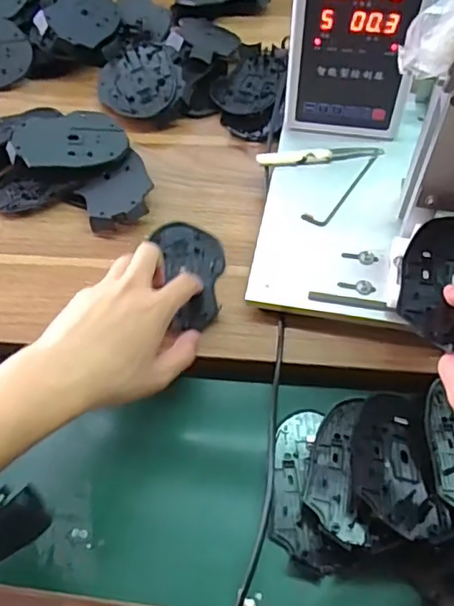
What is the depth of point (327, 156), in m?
0.53
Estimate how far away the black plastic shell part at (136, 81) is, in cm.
62.5
